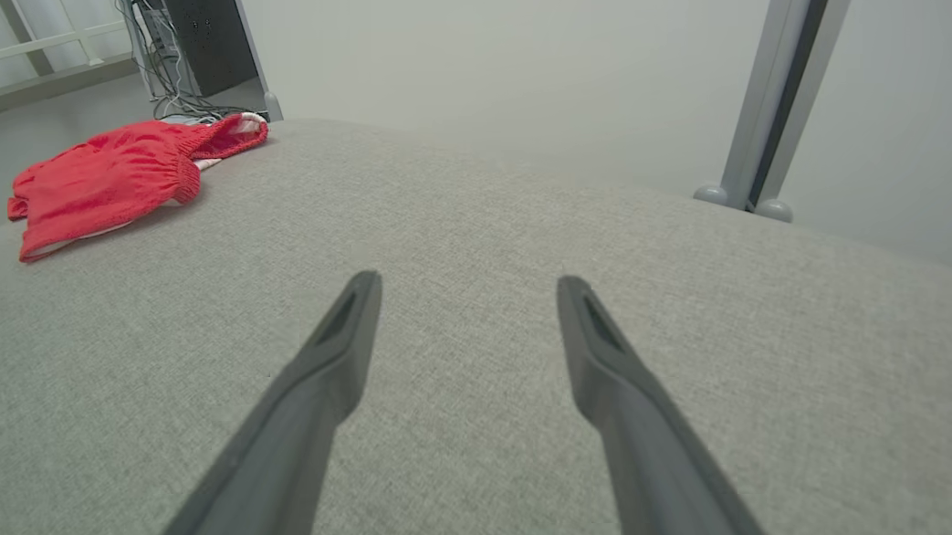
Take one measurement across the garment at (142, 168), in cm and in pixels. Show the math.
Actual span ≈ 23.5 cm
Endpoints: (10, 218), (265, 123)
Span in pixels = sqrt((265 - 10)^2 + (218 - 123)^2) = 272 px
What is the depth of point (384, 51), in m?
0.779
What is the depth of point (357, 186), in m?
0.346
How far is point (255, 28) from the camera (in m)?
0.963
